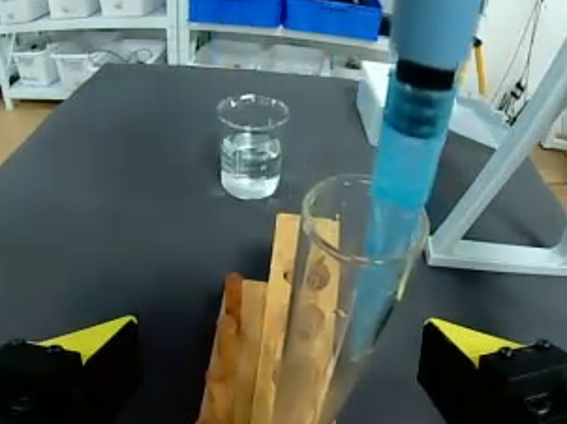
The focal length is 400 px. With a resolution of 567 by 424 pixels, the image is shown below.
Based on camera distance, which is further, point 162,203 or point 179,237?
point 162,203

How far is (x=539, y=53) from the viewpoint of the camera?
6.635 ft

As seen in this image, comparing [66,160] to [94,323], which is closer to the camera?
[94,323]

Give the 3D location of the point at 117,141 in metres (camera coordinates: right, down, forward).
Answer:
(-0.199, -0.082, 0.440)

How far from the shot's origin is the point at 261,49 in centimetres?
196.0

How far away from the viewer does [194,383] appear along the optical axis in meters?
0.238

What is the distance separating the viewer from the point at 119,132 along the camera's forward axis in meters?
0.456

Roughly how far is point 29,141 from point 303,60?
1.700 metres

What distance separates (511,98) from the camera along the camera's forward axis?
2146mm

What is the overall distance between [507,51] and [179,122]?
235.0 cm

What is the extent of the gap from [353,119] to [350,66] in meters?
1.736

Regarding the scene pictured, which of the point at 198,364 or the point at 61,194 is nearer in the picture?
the point at 198,364

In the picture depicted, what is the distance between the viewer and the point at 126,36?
6.430 ft

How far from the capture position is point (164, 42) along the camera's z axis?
74.58 inches

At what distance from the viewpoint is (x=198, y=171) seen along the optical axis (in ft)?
1.338

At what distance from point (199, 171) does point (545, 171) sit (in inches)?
88.34

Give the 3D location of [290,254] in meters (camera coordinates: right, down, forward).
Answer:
(0.004, 0.023, 0.218)
